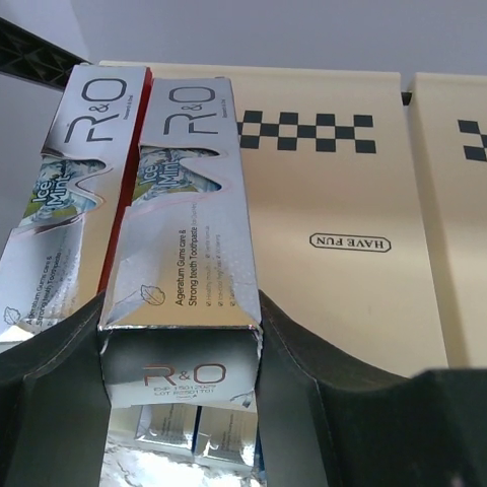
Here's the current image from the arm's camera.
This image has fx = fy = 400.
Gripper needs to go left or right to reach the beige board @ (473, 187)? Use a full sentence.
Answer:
The beige board @ (473, 187) is positioned to the gripper's right.
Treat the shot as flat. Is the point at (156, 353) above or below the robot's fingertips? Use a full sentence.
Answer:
In the shot, the point at (156, 353) is below the robot's fingertips.
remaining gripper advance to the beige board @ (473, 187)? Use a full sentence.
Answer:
The approach-axis offset between the TCP and the beige board @ (473, 187) is 93 mm.
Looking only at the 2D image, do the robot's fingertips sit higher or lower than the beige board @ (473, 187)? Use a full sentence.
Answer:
The robot's fingertips are lower in the 2D image.
